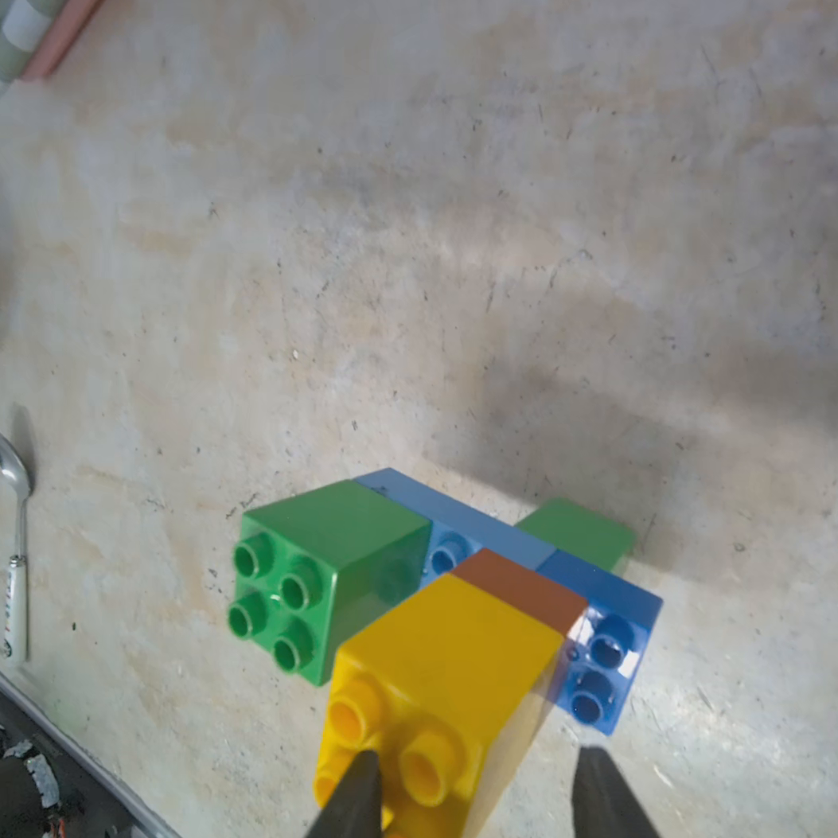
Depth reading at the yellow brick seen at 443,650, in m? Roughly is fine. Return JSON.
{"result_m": 0.09}
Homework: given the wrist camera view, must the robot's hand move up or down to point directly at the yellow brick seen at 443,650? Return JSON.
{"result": "up"}
